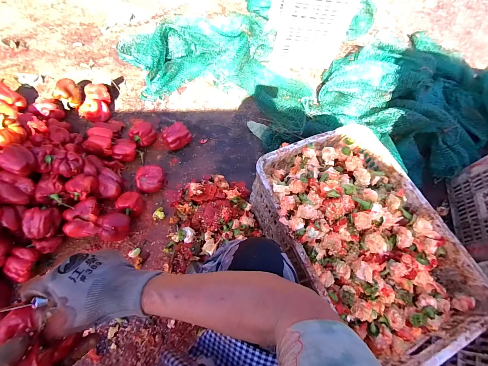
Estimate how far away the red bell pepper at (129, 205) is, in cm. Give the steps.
Edges: (114, 203), (145, 203)
Physical size ≈ 8.4 cm
Size in pixels = 145 - 114 = 31 px
Focal length ≈ 250 px
Depth = focal length × physical size / size in pixels = 250 × 8.4 / 31 = 67.7 cm
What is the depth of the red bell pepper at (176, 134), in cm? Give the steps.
Edges: (163, 144), (189, 130)
Physical size ≈ 9.8 cm
Size in pixels = √((189 - 163)² + (144 - 130)²) = 30 px
Depth = focal length × physical size / size in pixels = 250 × 9.8 / 30 = 81.7 cm
